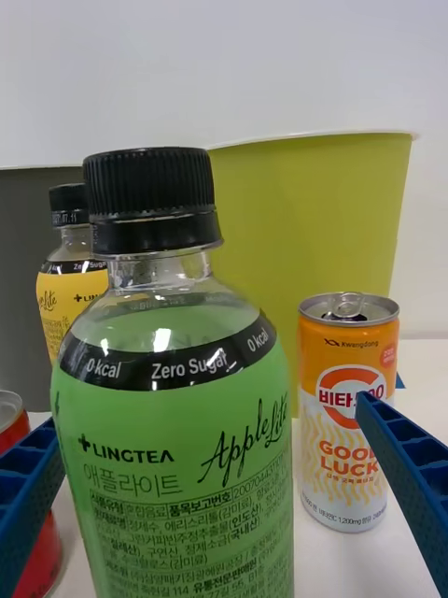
What's the actual width across the black cap at [144, 200]? 2.8 cm
Give me the range from the camera to the green bottle. 7.0 cm
Where along the depth axis is the black cap at [144, 200], counting from the camera? 7.4 cm
Give me the depth of the orange can at [341, 348]. 18.0 cm
